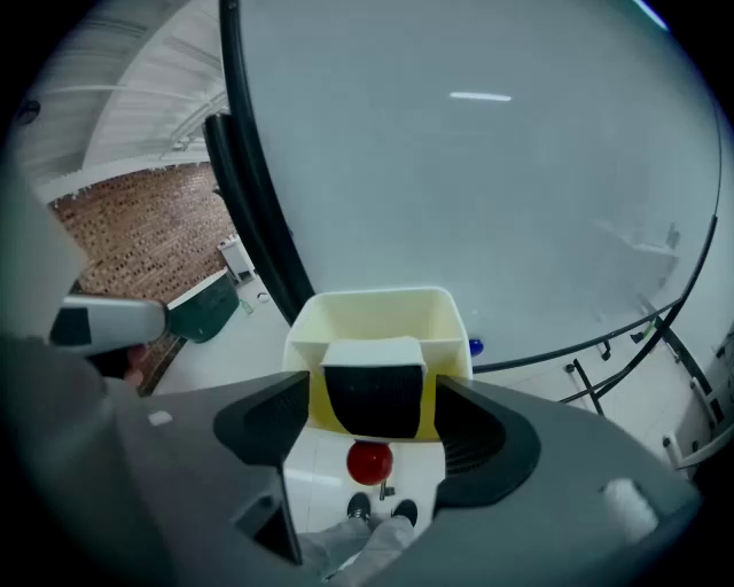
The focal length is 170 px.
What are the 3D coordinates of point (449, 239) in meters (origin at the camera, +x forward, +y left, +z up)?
(0.109, -0.055, 0.035)

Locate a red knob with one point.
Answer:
(369, 462)

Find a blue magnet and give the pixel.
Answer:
[475, 344]

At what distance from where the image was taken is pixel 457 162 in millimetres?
80

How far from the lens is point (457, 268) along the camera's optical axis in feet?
0.396

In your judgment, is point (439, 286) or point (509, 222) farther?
point (439, 286)

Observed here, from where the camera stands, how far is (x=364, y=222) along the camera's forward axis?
11.2 centimetres

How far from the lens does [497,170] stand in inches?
3.02

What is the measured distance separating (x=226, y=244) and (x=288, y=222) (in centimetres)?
344.2

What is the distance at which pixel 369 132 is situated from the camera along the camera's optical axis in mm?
78

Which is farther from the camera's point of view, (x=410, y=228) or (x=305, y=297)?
(x=305, y=297)

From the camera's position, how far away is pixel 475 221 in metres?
0.099

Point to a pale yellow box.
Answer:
(379, 315)

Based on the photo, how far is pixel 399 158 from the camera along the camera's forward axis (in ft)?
0.280

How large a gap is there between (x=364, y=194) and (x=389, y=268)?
0.056m

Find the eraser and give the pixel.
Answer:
[369, 396]

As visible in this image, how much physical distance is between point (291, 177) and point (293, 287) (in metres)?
0.089

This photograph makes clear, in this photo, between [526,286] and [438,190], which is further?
[526,286]

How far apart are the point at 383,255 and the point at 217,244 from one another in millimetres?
3615

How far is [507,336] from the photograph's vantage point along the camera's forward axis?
0.156 m

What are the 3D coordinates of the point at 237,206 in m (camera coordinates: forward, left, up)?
(0.101, 0.095, 0.061)

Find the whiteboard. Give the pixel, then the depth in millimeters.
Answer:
(482, 172), 80 millimeters
